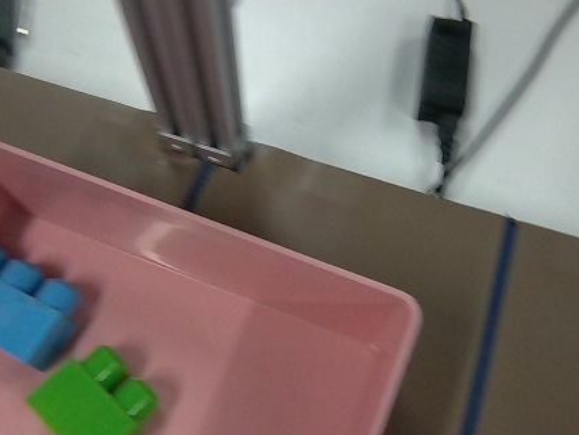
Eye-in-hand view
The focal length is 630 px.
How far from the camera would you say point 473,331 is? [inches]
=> Roughly 17.4 inches.
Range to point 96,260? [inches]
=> Roughly 17.5 inches.
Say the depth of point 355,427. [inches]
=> Roughly 15.9 inches.
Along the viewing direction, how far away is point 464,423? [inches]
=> Roughly 16.5 inches.
